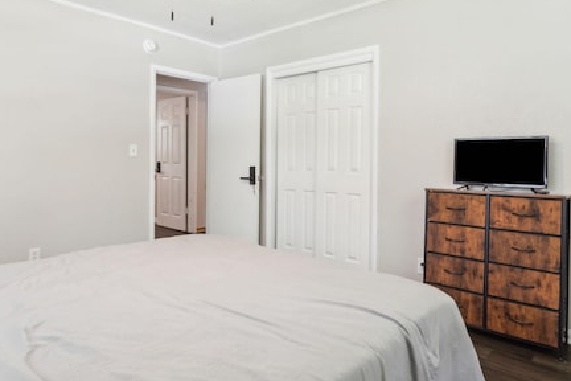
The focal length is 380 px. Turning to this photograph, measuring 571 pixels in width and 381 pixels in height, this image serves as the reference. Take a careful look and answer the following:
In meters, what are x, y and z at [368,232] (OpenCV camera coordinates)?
(0.71, 0.35, 3.40)

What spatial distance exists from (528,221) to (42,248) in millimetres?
3524

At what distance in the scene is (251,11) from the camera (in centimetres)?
335

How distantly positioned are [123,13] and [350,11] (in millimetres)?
2095

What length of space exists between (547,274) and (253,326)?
6.42ft

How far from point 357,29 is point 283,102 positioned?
1.06 m

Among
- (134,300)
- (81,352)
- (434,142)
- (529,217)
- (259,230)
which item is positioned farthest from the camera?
(259,230)

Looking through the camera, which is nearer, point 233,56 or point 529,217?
point 529,217

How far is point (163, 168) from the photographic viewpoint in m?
6.25

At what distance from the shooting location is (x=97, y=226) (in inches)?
136

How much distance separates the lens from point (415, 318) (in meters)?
1.34

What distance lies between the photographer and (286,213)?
13.2 feet

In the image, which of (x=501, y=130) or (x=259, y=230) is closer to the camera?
(x=501, y=130)

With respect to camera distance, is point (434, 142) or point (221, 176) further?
point (221, 176)

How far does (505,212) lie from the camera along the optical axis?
2432 millimetres

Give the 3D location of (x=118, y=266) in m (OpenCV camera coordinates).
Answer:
(-0.79, 0.35, 1.81)

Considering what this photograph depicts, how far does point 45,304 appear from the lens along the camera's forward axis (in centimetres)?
133

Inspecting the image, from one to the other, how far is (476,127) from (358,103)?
1000mm

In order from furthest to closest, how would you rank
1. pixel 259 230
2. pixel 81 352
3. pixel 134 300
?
pixel 259 230
pixel 134 300
pixel 81 352

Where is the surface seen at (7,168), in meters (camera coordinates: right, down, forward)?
(-2.16, -0.17, 2.88)

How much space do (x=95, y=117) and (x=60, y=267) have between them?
6.71 feet

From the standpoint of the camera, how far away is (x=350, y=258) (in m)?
3.53

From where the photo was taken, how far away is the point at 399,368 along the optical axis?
1183 mm
